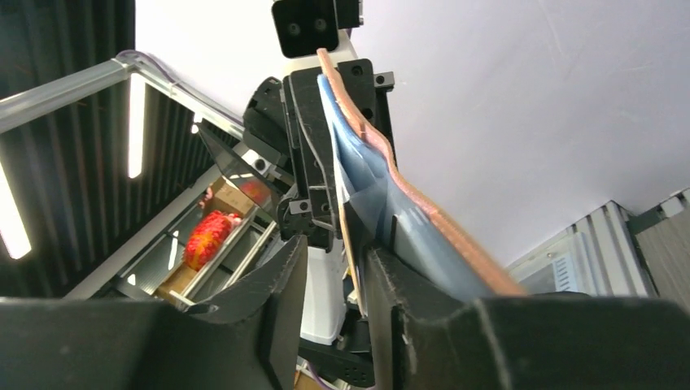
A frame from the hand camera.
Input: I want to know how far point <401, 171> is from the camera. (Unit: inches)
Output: 27.8 inches
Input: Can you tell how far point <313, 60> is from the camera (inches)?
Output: 9.6 inches
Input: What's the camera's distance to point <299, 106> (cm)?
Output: 21.6 centimeters
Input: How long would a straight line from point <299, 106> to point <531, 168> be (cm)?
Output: 53.2 centimeters
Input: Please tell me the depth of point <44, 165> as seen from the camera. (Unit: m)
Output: 2.416 meters
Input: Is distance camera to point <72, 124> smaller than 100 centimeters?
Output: no
